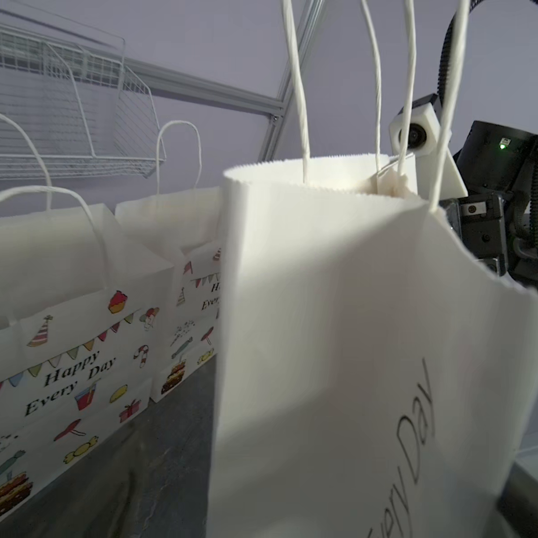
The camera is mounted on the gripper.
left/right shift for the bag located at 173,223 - Left 17.3 cm.
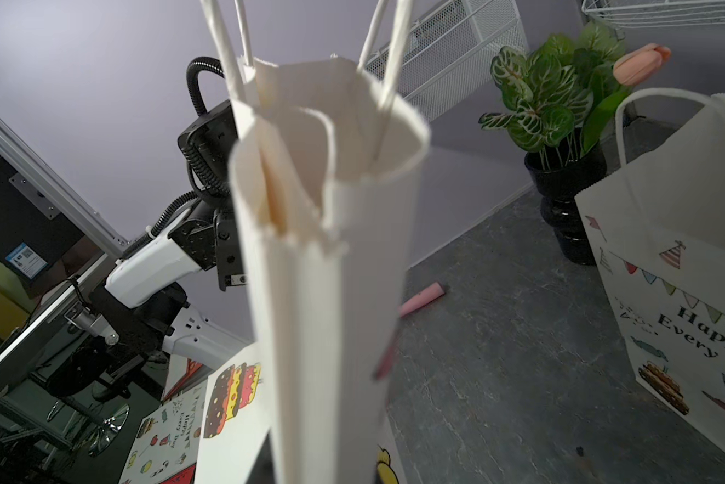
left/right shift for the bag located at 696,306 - Right 28.4 cm.
